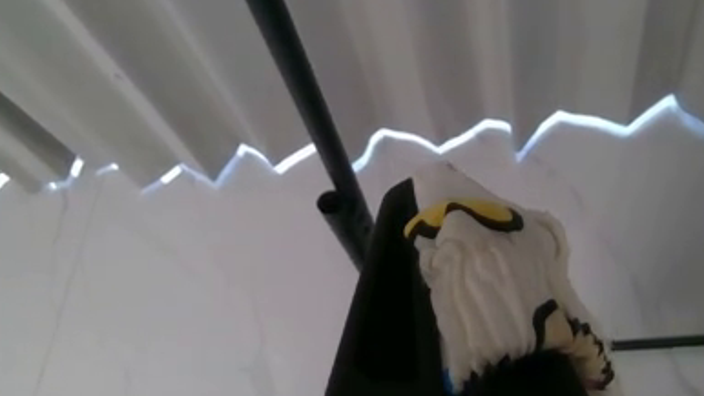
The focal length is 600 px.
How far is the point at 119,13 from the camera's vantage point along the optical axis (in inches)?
43.88

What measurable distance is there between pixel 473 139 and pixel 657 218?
42.4 cm

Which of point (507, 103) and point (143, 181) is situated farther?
point (143, 181)

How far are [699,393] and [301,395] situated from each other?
71.5cm

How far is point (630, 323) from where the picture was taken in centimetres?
107.5

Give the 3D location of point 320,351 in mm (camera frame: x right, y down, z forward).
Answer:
(-64, 307, 1186)

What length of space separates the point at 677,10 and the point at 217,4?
0.82 m

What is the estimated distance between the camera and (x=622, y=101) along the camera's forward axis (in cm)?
121.5

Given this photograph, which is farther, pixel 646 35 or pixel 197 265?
pixel 197 265

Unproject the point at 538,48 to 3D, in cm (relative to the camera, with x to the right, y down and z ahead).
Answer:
(36.1, -28.9, 113.9)

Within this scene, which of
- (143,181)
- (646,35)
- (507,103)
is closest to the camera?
(646,35)

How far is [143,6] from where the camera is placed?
3.647ft

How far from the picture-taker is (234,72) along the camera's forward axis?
123.9 cm

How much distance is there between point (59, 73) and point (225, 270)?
0.53 meters

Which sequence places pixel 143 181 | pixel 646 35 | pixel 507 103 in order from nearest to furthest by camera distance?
pixel 646 35 < pixel 507 103 < pixel 143 181

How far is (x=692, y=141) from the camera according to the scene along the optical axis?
1.22 meters

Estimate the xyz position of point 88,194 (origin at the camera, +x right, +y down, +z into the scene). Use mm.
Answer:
(-665, -9, 1525)

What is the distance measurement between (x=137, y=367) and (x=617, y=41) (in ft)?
3.79

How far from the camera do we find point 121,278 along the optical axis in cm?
137.7

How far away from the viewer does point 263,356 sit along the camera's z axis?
1204mm

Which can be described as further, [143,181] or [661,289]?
[143,181]

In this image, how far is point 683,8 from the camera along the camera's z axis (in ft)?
3.40

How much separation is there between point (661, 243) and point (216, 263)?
3.066 feet
